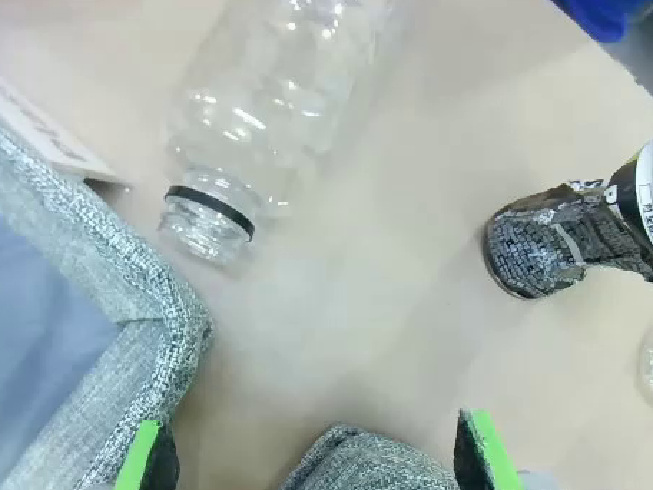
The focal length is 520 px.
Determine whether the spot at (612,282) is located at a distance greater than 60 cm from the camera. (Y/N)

N

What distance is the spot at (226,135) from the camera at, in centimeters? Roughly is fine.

approx. 27 cm

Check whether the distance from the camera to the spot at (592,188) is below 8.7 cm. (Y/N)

N

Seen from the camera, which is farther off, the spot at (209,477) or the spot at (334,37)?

the spot at (334,37)

